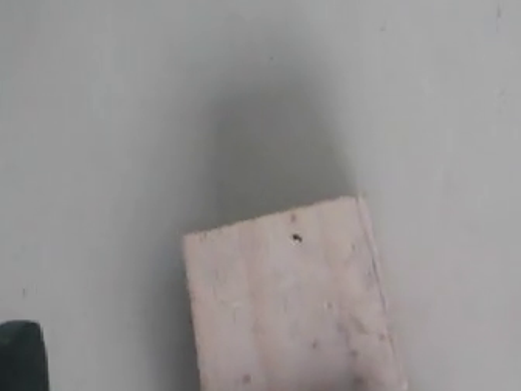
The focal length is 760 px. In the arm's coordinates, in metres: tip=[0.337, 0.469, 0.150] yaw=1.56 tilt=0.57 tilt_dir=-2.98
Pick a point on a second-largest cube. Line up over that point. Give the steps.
Second-largest cube: pixel (290, 309)
Going straight down, the gripper lands at: (361, 350)
Offset right in the picture ≈ -0.022 m
Offset up in the picture ≈ 0.012 m
Picture right, in the arm's axes = (cos(yaw), sin(yaw)) = (cos(1.56), sin(1.56)) = (0.011, 1.000)
Picture up, in the arm's axes = (-sin(yaw), cos(yaw)) = (-1.000, 0.011)
Move = offset right × picture right + offset up × picture up = -0.022 × (0.011, 1.000) + 0.012 × (-1.000, 0.011) = (-0.012, -0.022) m
New position = tip + move = (0.337, 0.469) + (-0.012, -0.022) = (0.325, 0.447) m
Distance to move = √((-0.012)² + (-0.022)²) = 0.025 m
Already lined up (within 0.02 m)? 0.025 ≥ 0.02, so no
